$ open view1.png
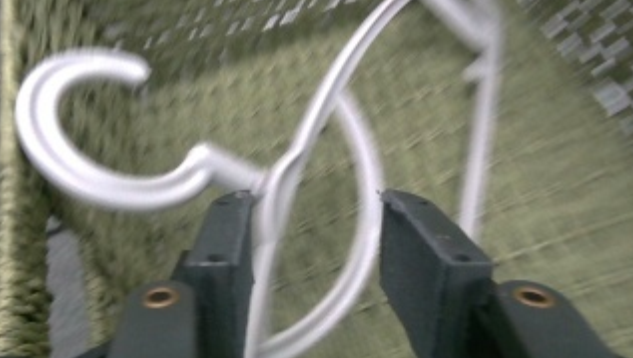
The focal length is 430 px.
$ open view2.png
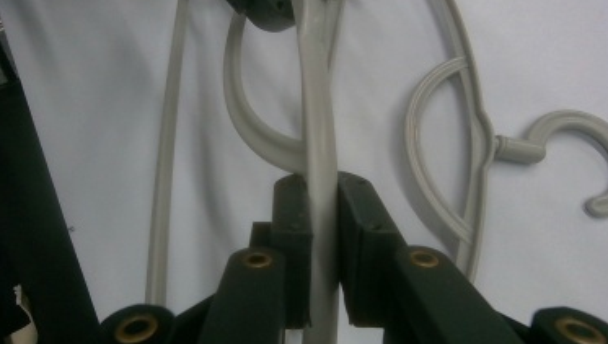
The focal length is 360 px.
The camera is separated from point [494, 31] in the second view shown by 25.3cm.
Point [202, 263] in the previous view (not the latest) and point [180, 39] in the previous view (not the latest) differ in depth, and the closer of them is point [202, 263] in the previous view (not the latest).
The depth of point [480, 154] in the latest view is 21.0cm.
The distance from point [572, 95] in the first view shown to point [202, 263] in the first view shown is 23.9cm.
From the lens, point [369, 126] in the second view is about 21.8cm away.
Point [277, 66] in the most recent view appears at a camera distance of 23.2cm.
